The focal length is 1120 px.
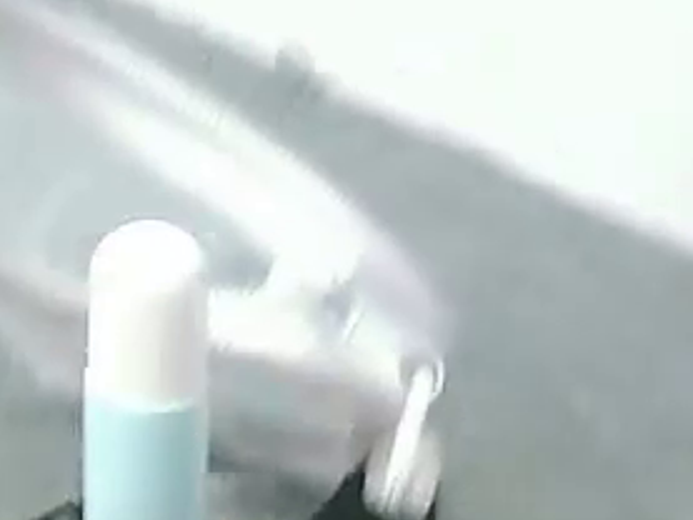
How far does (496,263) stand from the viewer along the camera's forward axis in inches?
16.61

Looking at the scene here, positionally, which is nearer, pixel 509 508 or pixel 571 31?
pixel 509 508

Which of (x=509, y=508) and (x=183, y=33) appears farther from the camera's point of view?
(x=183, y=33)

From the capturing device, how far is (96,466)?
117mm

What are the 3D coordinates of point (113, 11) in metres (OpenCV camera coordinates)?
(-0.115, -0.123, 0.555)

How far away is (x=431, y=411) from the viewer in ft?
1.18

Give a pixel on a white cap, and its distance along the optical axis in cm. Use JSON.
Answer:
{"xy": [148, 313], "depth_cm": 11.2}

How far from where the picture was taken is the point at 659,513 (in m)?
0.34

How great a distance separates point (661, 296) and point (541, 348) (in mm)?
58

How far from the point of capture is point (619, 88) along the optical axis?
449 mm

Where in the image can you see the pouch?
(123,173)

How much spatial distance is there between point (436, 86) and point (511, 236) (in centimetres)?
9.3

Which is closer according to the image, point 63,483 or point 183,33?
point 63,483

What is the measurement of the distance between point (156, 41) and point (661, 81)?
0.23 meters

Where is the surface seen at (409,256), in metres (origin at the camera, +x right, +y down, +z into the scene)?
(0.023, -0.001, 0.418)

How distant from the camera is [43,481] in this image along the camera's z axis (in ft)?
1.04

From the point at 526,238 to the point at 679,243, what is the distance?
0.190 feet

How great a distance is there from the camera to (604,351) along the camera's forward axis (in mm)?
391

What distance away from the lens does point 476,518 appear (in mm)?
327
